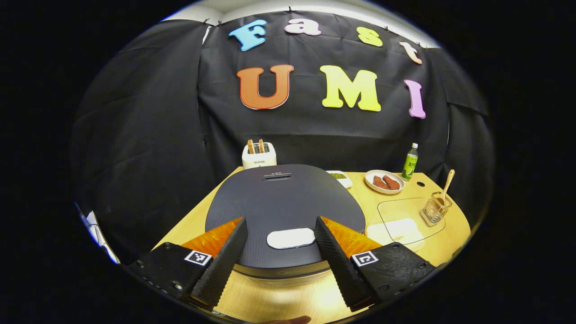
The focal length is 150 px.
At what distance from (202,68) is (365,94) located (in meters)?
0.96

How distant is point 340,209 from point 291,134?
0.59m

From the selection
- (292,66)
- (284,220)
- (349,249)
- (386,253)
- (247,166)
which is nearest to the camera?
(386,253)

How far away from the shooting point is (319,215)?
0.532 ft

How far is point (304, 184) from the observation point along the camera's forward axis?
0.23 meters

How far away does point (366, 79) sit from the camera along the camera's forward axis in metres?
0.55

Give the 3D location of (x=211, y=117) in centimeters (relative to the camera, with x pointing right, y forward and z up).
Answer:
(-43.7, 71.0, 29.9)

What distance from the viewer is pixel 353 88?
588 millimetres

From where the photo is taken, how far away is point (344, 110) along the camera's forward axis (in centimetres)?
64.0

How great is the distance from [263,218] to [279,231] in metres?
0.03

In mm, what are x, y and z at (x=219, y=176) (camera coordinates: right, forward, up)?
(-433, 847, -95)

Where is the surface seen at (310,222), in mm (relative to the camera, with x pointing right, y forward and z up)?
(28, 153, -78)

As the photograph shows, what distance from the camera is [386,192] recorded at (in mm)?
447

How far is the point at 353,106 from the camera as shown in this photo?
0.63 metres

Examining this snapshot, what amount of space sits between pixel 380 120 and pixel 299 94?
464mm

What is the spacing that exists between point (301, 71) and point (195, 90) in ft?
1.97

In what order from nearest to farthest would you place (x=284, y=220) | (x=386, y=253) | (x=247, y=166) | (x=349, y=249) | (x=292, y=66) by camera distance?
1. (x=386, y=253)
2. (x=349, y=249)
3. (x=284, y=220)
4. (x=247, y=166)
5. (x=292, y=66)

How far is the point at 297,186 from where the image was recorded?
22.3 cm

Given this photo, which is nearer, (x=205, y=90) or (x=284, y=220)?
(x=284, y=220)

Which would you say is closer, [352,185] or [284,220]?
[284,220]

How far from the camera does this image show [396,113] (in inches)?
22.98

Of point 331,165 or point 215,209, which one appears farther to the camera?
point 331,165

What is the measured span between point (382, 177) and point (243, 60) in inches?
39.47
